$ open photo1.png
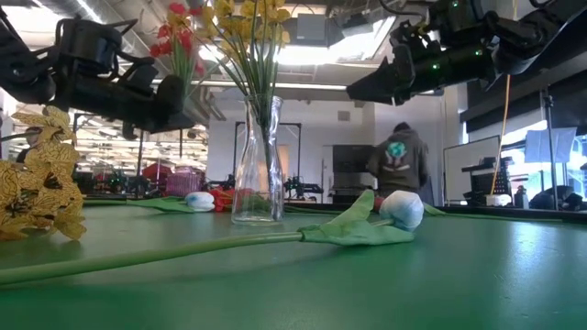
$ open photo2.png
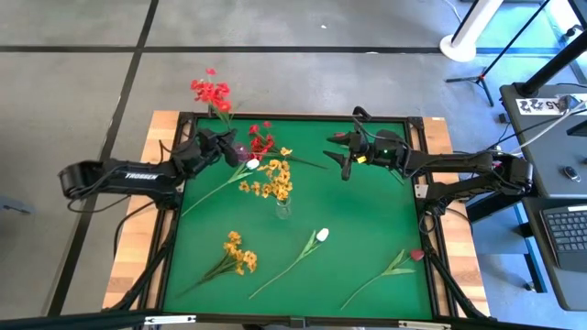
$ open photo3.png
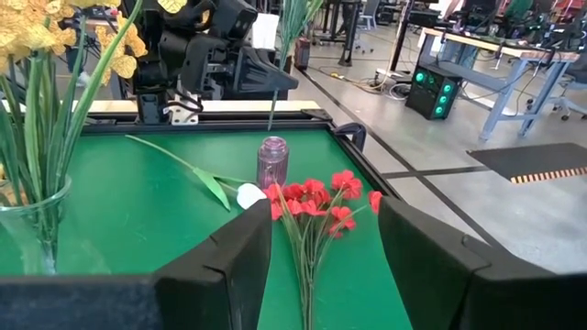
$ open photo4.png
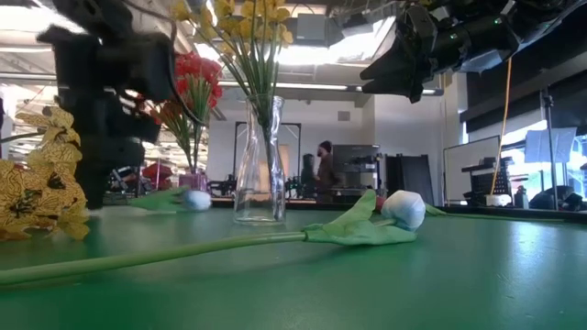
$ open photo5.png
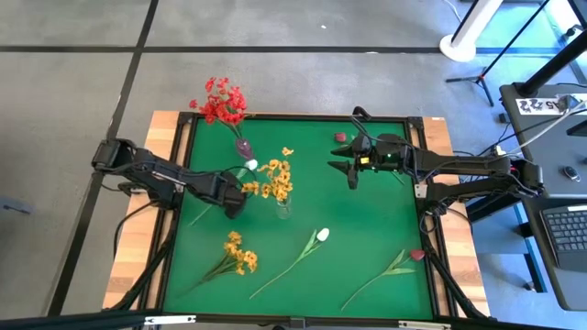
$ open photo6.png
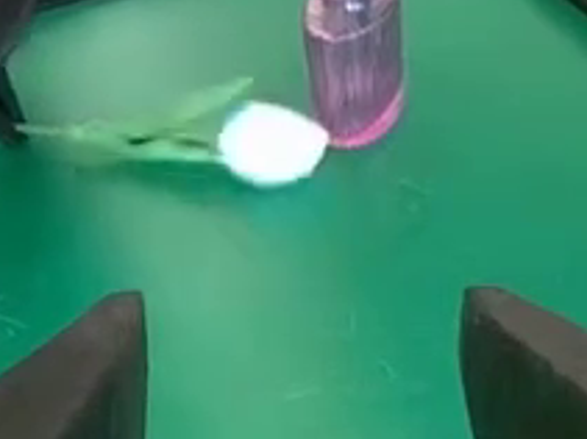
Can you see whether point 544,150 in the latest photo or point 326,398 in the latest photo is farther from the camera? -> Point 544,150 in the latest photo
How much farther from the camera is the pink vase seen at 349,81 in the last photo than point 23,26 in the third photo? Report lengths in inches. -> 11.3 inches
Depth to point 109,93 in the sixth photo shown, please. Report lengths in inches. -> 20.9 inches
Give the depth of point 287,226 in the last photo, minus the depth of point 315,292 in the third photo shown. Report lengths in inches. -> 4.4 inches
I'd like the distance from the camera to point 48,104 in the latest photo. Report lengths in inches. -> 20.8 inches
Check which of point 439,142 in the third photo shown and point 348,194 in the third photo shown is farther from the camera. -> Point 439,142 in the third photo shown
